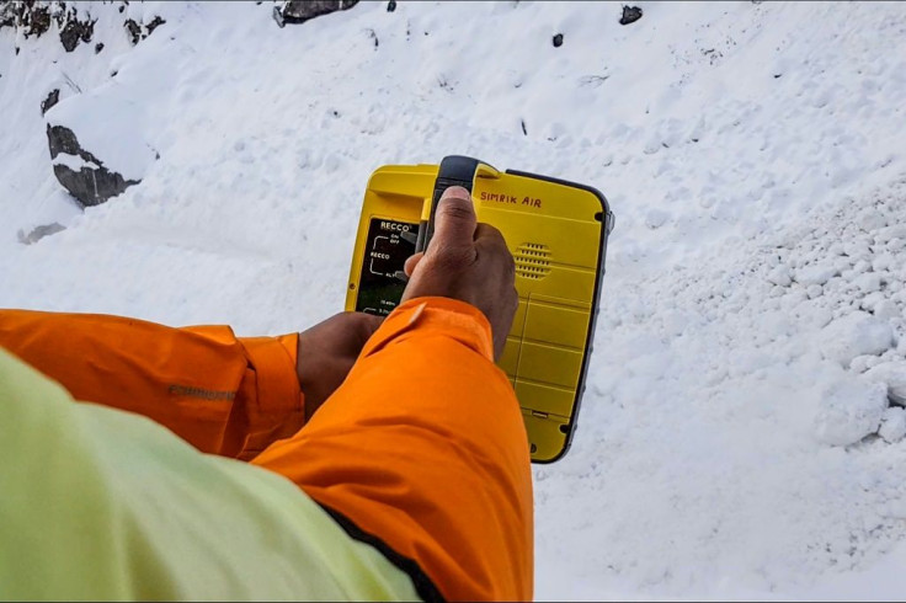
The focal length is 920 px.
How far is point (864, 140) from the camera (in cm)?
108.7
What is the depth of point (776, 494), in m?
0.772
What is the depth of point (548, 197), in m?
0.790
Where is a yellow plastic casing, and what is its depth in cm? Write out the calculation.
Location: (543, 279)
Edges: (437, 166), (575, 422)
Span in pixels = sqrt((575 - 437)^2 + (422 - 166)^2) = 291 px
True span: about 24.5 cm
Depth = focal length * true span / span in pixels = 920 * 24.5 / 291 = 77.5 cm
